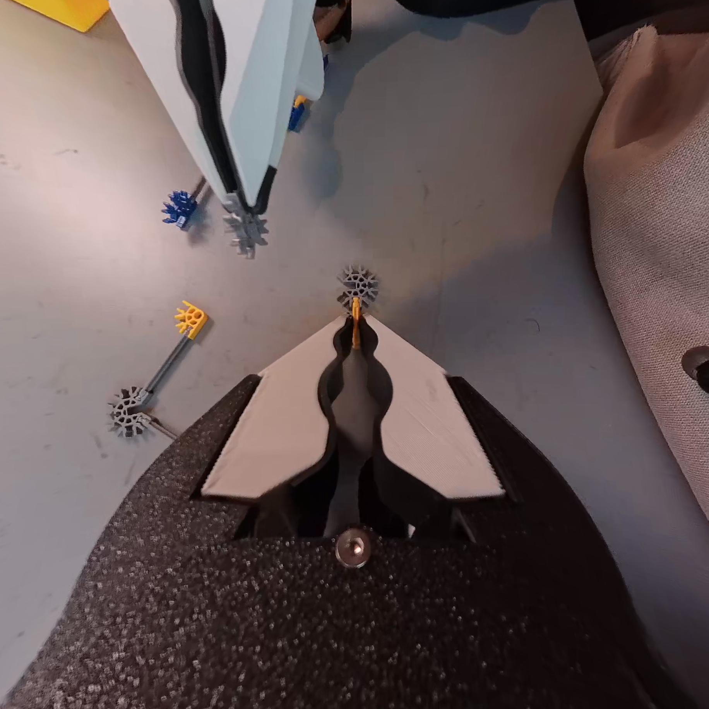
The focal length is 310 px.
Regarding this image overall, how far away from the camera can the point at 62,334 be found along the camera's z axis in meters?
0.16

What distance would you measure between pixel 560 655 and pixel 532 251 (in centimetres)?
16.5

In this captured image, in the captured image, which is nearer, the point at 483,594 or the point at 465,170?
the point at 483,594

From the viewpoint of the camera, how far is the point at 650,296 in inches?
5.00

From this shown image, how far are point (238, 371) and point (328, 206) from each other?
0.10 metres

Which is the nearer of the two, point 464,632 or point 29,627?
point 464,632

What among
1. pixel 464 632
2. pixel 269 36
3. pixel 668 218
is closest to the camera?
pixel 464 632

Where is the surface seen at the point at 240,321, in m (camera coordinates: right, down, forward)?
(-0.057, -0.017, 0.156)

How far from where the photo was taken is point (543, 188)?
6.59 inches

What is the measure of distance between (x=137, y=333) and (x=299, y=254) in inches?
3.51

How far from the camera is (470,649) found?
0.04 metres

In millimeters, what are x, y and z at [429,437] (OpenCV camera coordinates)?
(18, 20, 77)

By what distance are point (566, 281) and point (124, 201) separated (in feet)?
0.78

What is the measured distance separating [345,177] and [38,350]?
179mm

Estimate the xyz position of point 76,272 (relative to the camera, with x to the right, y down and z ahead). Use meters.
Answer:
(-0.144, -0.043, 0.163)

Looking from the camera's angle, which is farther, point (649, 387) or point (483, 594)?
point (649, 387)

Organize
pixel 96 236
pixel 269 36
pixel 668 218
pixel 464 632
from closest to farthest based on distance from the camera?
pixel 464 632 < pixel 269 36 < pixel 668 218 < pixel 96 236

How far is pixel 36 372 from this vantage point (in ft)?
0.50

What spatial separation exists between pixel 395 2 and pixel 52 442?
318 millimetres

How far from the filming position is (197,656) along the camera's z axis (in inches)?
1.65

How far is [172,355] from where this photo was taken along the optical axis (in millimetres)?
151

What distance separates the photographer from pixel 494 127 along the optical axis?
17.6 cm

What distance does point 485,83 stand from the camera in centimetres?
18.2
